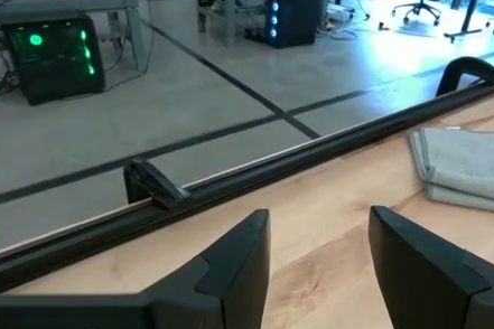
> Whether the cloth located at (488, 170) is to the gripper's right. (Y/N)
Y
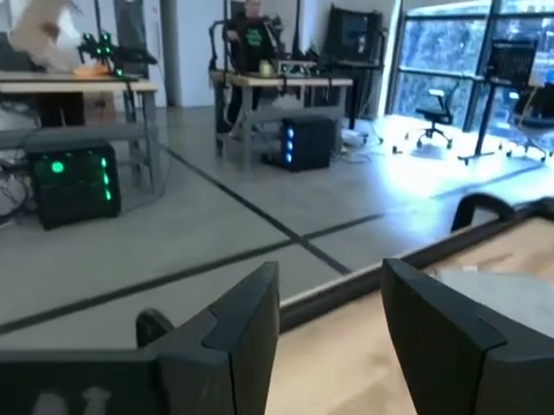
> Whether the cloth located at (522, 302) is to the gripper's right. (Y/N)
Y
